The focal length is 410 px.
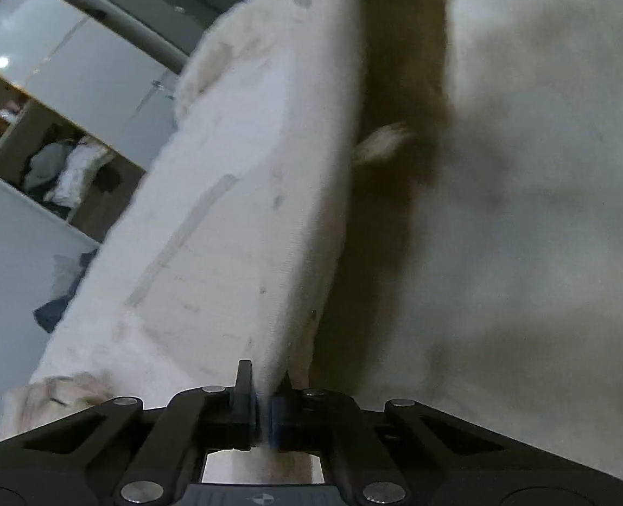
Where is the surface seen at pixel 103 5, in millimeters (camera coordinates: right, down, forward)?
(-1089, -1402, 1722)

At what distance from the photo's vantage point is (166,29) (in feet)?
5.99

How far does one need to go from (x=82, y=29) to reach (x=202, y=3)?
91.4 centimetres

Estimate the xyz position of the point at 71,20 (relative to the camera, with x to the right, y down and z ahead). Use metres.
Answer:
(-1.302, -1.358, 1.732)

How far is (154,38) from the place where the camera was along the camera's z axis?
1893 mm

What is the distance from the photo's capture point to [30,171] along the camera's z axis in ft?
6.56

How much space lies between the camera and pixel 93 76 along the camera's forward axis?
1.87m

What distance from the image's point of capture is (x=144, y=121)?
6.729ft

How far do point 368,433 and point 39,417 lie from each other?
15.96 inches

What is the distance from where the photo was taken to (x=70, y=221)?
2166 mm

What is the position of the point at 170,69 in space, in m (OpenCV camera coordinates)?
(-0.771, -1.064, 2.052)

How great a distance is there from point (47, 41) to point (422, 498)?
2541 mm

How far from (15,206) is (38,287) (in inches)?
21.09

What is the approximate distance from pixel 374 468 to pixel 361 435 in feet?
0.04

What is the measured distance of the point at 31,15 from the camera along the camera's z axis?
1.62 meters

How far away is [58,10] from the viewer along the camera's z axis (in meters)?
1.68

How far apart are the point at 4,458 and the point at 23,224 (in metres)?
2.62

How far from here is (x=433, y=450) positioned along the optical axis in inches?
2.82
